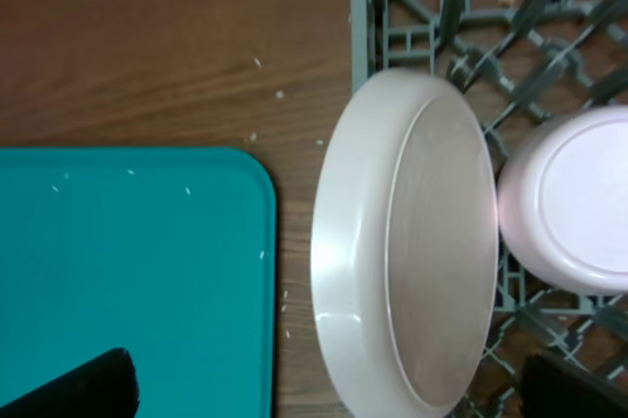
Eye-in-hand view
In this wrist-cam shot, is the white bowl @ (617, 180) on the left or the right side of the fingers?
right
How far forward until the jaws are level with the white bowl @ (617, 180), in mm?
130
